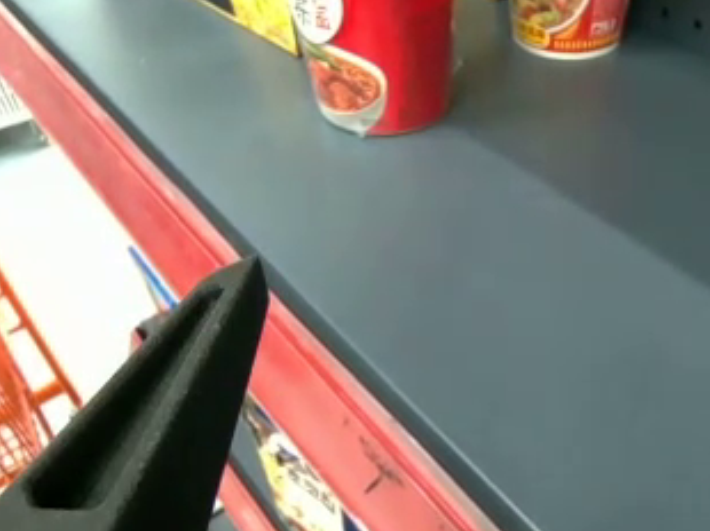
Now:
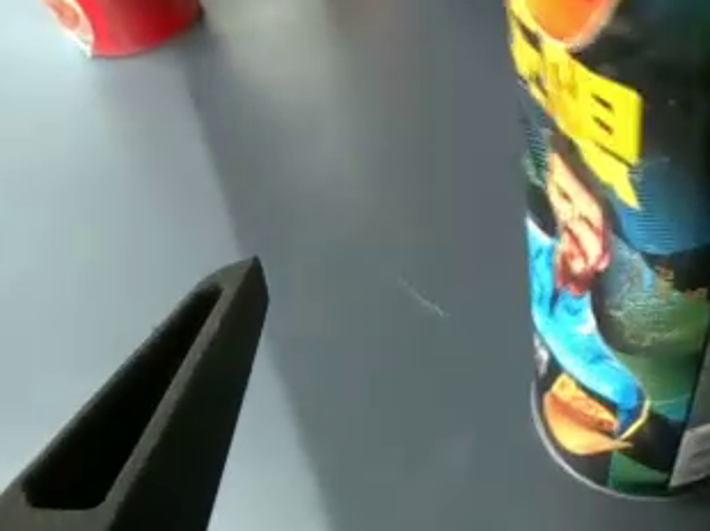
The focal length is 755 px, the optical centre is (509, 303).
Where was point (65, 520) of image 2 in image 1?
on the gripper
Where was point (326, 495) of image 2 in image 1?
out of view
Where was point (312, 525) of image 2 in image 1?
out of view
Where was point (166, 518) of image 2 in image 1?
on the gripper
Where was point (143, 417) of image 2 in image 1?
on the gripper
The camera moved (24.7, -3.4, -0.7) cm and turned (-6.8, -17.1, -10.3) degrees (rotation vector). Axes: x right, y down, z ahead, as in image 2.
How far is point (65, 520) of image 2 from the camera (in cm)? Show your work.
Match in image 1: it moves with the camera, so can't triangulate
Depth by eye ~ 7.3 cm
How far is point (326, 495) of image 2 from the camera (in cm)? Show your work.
Match in image 1: out of view, so can't triangulate
Depth by eye ~ 21.4 cm
